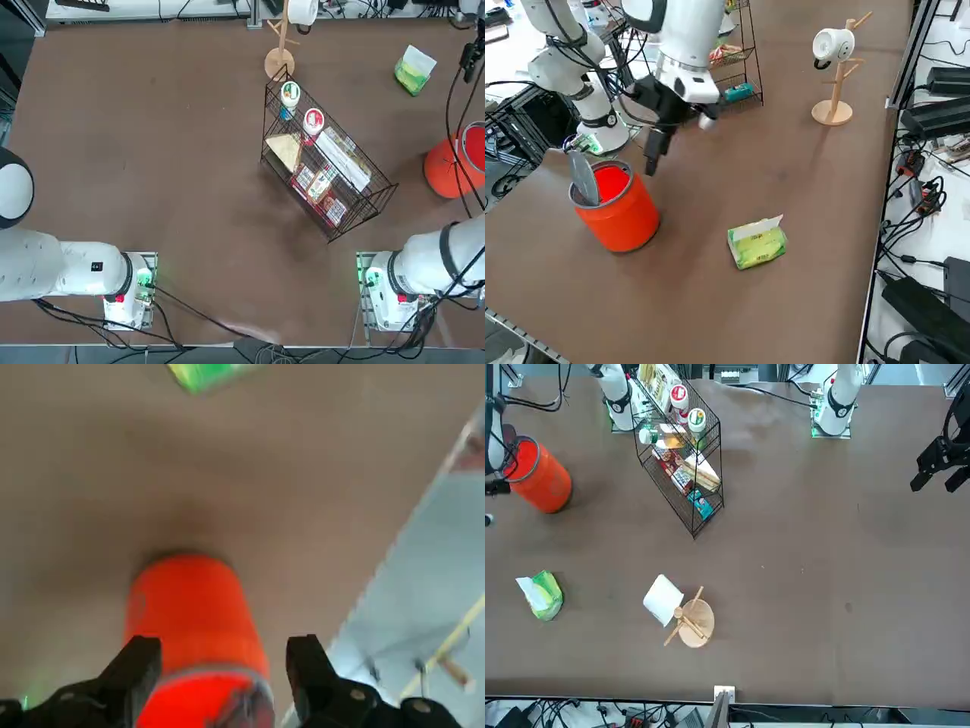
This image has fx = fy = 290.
Measured point to point, the bin seen at (197, 614) and the point at (460, 682) are 2690 mm apart.
The z-distance from the camera to the point at (465, 662) is 2478 mm.
The distance from the camera to the bin seen at (197, 614) comes out to 329 mm.
Weighing the point at (343, 418) against the point at (355, 634) for camera distance, the nearer is the point at (343, 418).
The point at (355, 634) lies at a distance from the point at (465, 662) of about 1321 mm.
The point at (460, 682) has a depth from the camera of 2204 mm.
